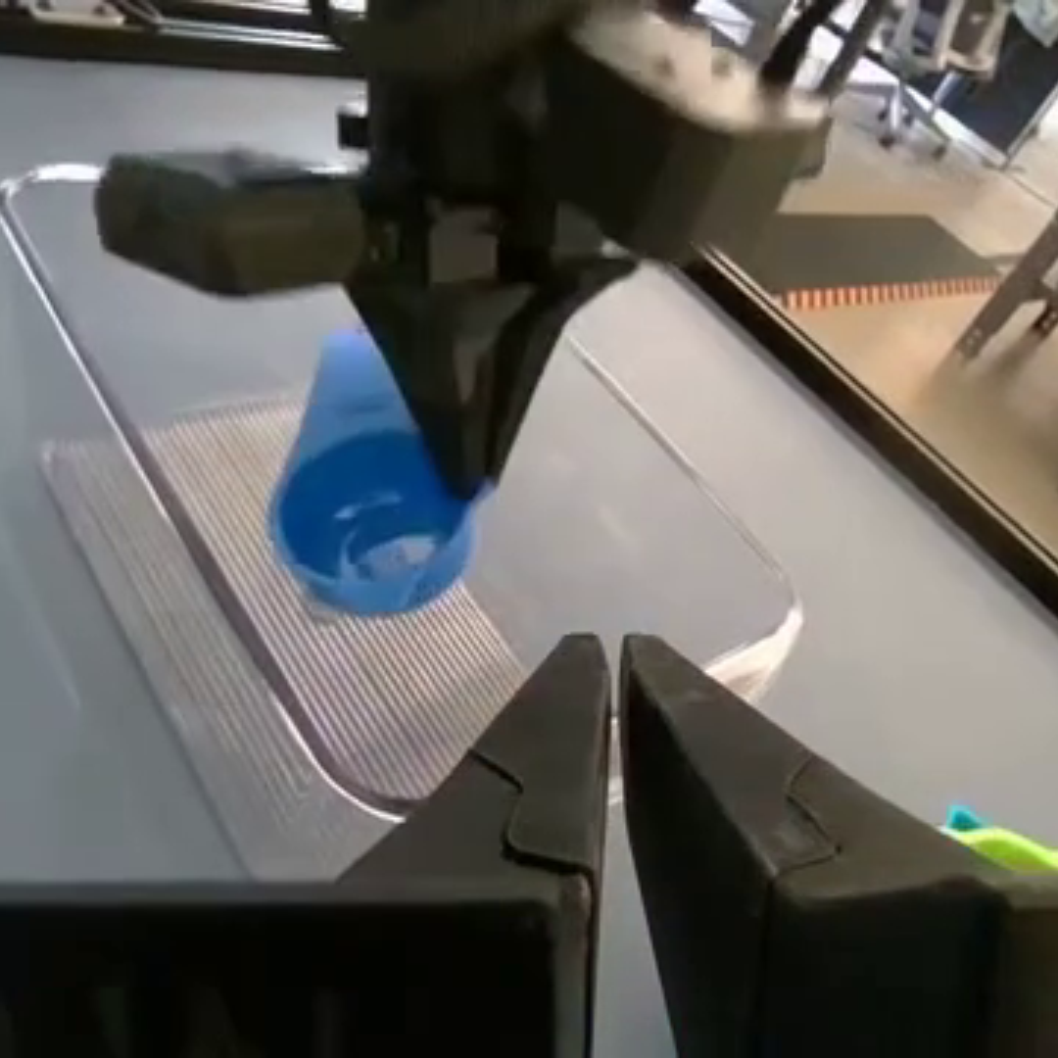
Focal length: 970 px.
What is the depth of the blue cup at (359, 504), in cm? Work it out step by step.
Actual size ≈ 6.6 cm
Endpoints: (303, 416), (423, 604)
Size in the image = sqrt((423 - 303)^2 + (604 - 416)^2) = 223 px
Depth = focal length * actual size / size in the image = 970 * 6.6 / 223 = 28.7 cm
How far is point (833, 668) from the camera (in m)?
0.426
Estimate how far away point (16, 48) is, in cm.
54.4
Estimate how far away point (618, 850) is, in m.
0.322
